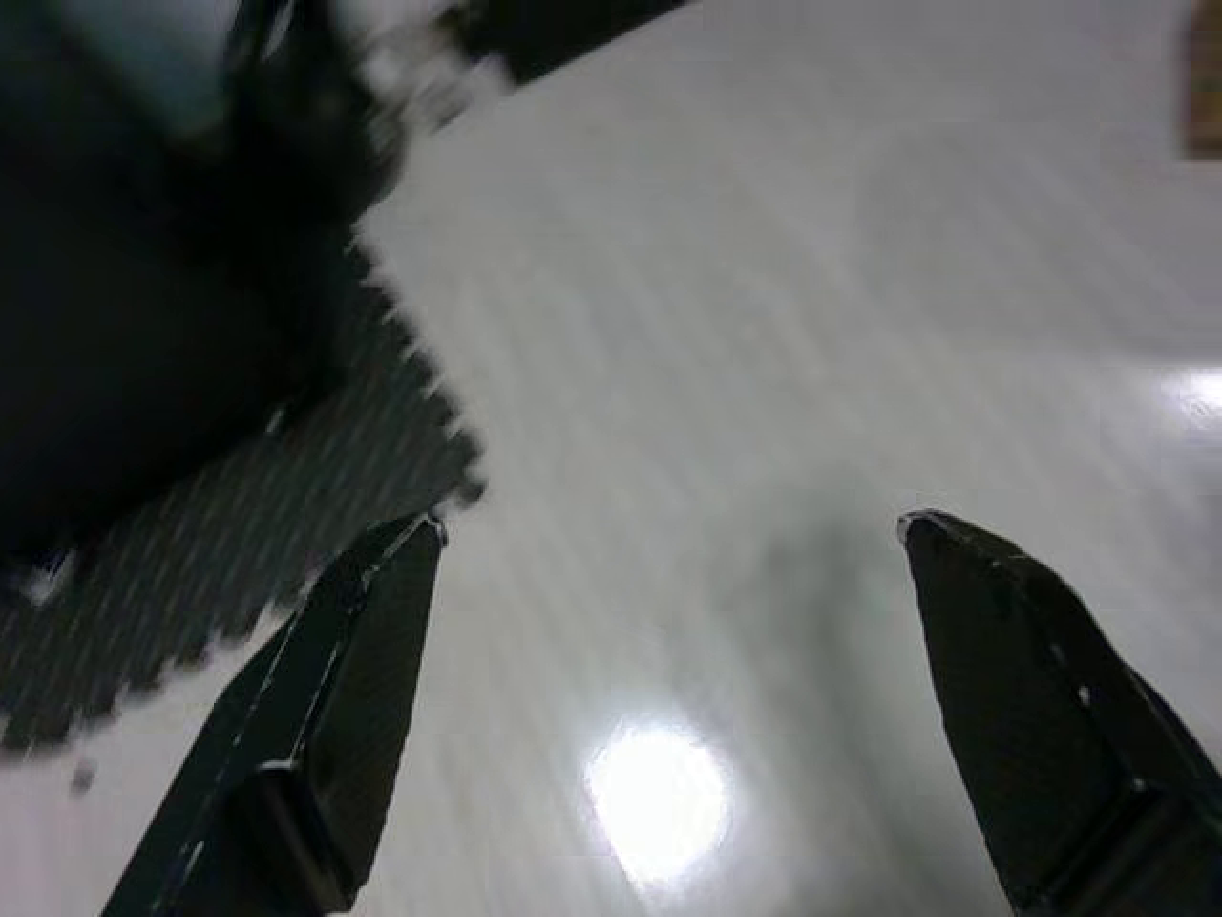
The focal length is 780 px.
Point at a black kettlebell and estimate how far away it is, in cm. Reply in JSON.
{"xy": [319, 144], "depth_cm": 86.7}
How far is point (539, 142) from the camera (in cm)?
92.8
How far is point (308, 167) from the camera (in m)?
0.884
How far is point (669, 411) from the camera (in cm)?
80.6
